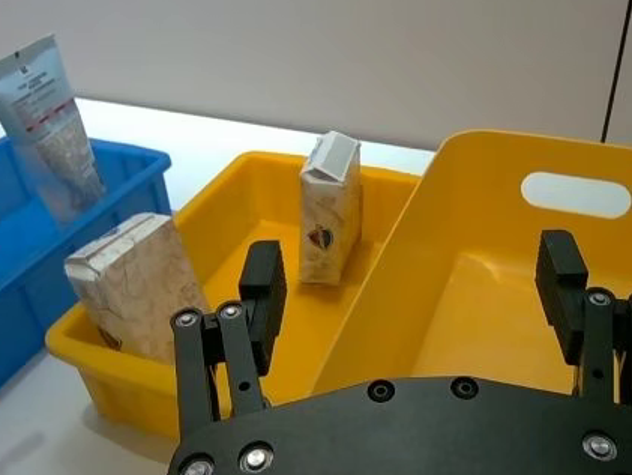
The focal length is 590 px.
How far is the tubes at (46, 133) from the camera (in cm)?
41.3
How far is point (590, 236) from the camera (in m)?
0.409
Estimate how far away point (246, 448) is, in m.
0.116
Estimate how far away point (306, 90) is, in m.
0.614
